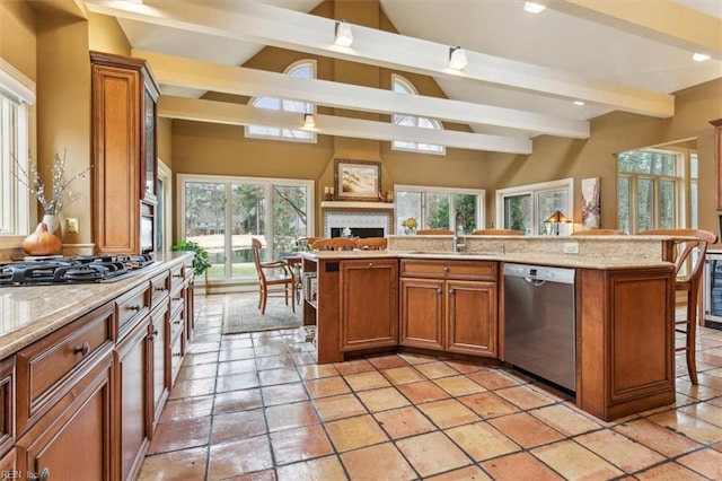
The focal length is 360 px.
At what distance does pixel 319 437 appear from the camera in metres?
1.89

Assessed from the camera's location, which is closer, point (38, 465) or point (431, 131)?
point (38, 465)

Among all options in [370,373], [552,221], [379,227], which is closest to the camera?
[370,373]

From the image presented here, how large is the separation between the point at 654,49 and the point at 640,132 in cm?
135

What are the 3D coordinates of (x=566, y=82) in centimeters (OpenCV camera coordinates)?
(256, -196, 445)

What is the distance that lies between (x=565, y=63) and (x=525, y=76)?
1803 mm

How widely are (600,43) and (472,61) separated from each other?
2.31 metres

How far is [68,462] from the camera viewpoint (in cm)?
88

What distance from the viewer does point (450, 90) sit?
797cm

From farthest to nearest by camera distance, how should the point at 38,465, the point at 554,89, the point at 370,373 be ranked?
the point at 554,89 > the point at 370,373 > the point at 38,465

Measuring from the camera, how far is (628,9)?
2941 millimetres

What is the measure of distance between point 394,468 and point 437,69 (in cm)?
371

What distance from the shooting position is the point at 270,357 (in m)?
3.12

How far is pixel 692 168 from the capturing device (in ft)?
20.8

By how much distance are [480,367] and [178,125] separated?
625 cm

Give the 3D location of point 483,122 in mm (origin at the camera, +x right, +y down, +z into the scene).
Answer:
(1987, -1914, 5793)

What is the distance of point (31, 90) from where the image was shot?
2.28m

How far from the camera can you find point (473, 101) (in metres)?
7.64

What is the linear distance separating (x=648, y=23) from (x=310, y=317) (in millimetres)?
4081

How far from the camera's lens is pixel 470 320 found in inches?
114

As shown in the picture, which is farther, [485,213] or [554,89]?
[485,213]

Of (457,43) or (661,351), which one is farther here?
(457,43)

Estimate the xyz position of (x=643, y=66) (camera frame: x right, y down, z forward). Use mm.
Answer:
(3873, -2389, 4891)
